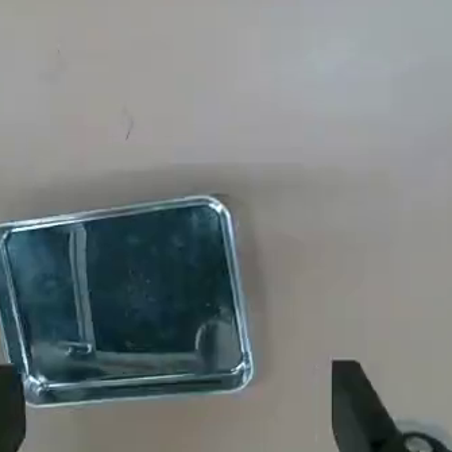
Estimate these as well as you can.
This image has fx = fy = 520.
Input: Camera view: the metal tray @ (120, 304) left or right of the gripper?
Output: left
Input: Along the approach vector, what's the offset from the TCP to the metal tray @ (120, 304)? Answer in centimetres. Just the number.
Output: 38.3
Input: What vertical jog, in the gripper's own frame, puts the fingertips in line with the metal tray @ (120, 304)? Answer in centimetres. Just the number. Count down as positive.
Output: 12.0
